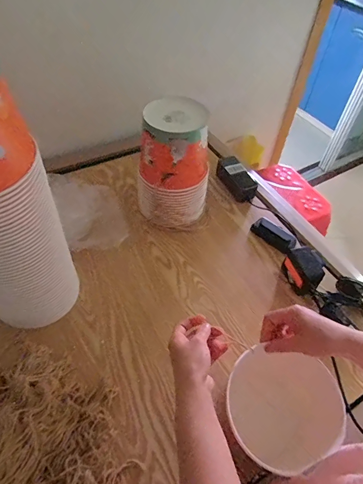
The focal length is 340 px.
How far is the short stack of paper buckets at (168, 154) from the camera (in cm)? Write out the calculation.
Opposite edges: (173, 96), (172, 228)
True span: about 29.4 cm
Span in pixels = sqrt((173 - 172)^2 + (228 - 96)^2) = 132 px
Distance = focal length * true span / span in pixels = 340 * 29.4 / 132 = 75.7 cm
